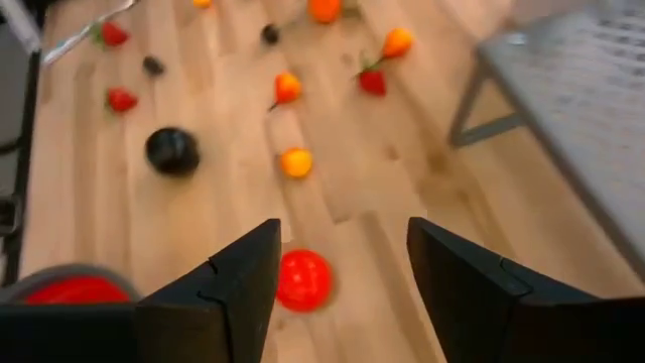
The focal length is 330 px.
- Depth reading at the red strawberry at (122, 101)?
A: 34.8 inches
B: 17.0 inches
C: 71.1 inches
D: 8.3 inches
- B
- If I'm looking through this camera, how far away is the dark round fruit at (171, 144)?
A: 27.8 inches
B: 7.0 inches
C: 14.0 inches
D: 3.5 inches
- C
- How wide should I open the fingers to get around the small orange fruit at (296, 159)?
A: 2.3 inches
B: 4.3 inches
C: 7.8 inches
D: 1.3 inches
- D
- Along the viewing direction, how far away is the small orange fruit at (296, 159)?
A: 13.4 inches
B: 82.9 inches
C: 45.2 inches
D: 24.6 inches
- A
